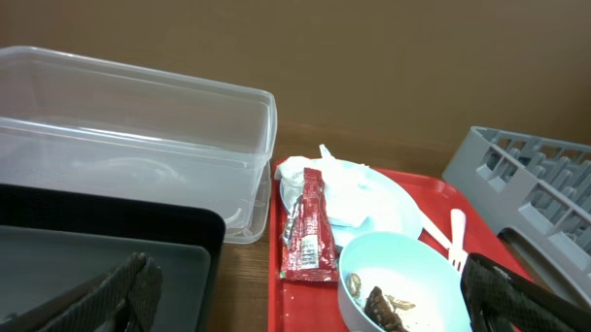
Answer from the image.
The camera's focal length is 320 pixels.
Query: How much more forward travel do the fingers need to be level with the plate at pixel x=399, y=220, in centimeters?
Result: 26.3
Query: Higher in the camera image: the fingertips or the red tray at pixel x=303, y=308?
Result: the fingertips
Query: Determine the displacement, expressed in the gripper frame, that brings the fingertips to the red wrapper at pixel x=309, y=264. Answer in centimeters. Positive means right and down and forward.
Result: -0.2, 14.8, 15.2
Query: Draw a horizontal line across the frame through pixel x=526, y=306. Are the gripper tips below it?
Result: no
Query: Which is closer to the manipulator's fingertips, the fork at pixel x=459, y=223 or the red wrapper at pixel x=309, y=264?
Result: red wrapper
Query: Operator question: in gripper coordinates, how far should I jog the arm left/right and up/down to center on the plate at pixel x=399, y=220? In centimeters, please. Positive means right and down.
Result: 11.4, 18.2
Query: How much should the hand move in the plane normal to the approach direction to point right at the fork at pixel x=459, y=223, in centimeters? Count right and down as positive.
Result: 20.1, 19.6
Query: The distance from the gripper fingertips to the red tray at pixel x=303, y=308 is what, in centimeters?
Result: 20.7
